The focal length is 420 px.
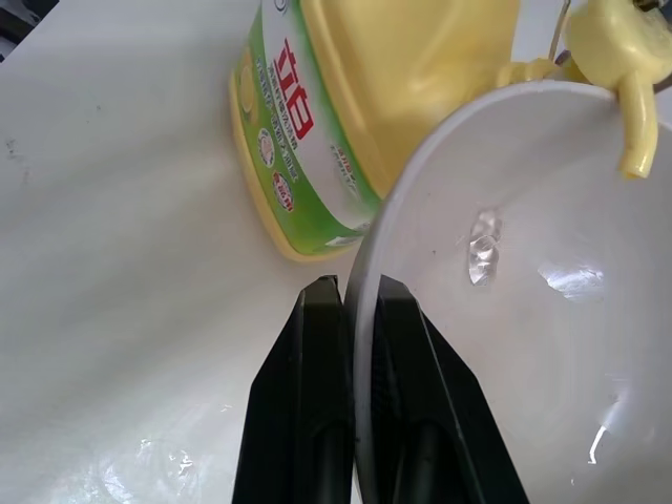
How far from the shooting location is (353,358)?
73mm

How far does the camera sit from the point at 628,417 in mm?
142

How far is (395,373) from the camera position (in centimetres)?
6.3

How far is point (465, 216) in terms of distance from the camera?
12.8cm

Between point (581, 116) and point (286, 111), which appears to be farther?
point (286, 111)

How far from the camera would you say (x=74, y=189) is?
9.57 inches

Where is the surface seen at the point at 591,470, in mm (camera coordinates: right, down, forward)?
(87, 73, 136)

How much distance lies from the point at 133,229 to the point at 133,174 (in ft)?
0.116

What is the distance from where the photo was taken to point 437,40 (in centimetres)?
16.1

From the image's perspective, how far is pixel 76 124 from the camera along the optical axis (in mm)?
251

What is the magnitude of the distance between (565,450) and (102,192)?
26.5 centimetres

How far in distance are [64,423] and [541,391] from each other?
9.10 inches

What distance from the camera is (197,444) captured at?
240 millimetres

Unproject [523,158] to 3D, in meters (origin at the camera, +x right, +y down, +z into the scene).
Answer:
(0.057, -0.027, 0.121)

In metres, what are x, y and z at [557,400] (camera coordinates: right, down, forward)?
(0.077, 0.051, 0.141)

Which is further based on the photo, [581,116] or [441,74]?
[441,74]

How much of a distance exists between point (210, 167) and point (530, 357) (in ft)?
0.726

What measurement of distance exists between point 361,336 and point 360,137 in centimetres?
12.0

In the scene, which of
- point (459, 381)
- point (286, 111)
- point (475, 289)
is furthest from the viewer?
point (286, 111)

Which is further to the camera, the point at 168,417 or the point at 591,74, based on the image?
the point at 168,417

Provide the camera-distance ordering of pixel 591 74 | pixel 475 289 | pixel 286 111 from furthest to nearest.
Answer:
pixel 286 111, pixel 475 289, pixel 591 74

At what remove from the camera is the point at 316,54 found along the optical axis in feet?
0.569
